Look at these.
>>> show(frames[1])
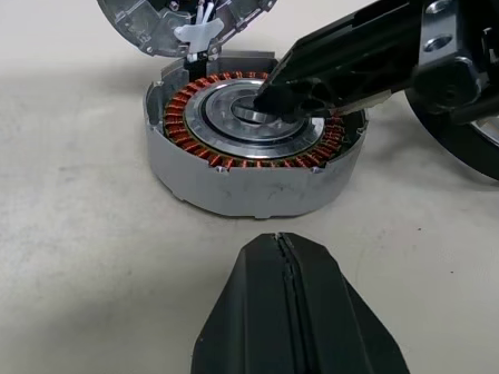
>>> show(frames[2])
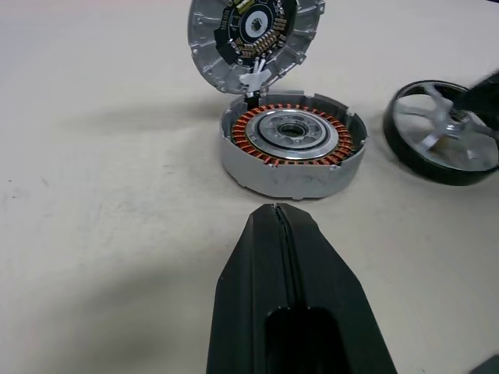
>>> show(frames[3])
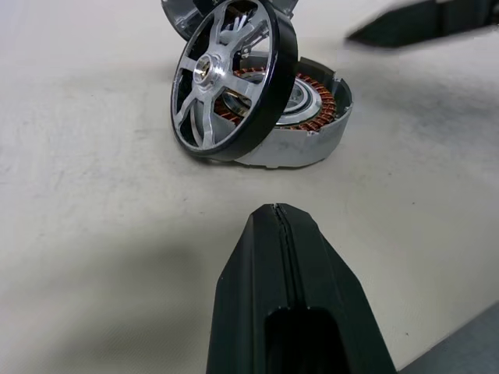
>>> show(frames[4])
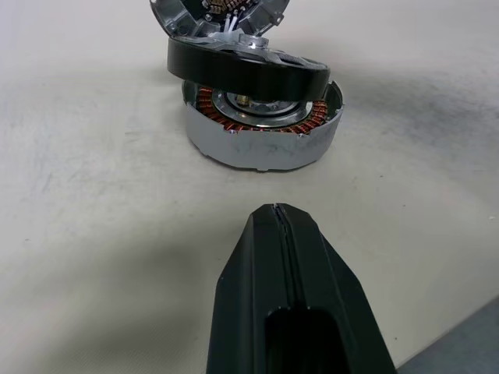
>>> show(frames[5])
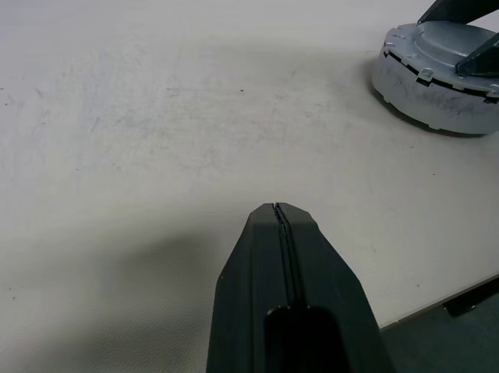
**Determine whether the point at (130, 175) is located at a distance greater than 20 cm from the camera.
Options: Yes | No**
No

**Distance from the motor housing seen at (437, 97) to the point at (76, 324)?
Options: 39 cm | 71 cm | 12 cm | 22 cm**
22 cm

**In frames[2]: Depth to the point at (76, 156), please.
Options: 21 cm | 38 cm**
21 cm

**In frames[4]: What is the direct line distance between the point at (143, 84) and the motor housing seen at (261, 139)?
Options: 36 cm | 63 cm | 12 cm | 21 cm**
12 cm

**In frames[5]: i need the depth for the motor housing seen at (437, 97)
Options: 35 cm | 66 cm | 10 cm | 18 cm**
18 cm

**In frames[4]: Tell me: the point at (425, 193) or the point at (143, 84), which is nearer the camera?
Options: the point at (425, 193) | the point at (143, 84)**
the point at (425, 193)

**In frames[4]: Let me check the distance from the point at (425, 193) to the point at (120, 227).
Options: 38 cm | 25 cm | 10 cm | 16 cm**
16 cm

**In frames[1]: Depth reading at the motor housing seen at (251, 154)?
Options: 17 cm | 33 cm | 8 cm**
17 cm

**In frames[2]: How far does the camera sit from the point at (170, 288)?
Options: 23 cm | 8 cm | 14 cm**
14 cm

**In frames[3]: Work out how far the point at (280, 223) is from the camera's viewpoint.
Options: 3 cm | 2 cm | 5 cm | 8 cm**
8 cm

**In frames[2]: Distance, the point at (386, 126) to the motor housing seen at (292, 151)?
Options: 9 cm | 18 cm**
9 cm

